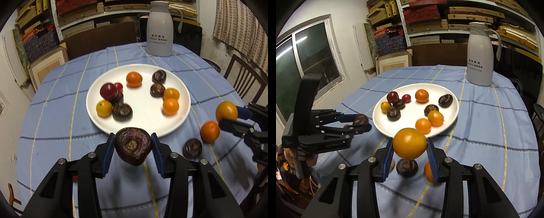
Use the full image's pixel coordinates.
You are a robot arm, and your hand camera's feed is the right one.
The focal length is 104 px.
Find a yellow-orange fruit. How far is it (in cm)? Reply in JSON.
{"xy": [409, 143], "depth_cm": 10.0}
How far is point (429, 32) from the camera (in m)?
0.94
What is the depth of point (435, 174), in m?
0.07
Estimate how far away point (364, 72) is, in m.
1.40
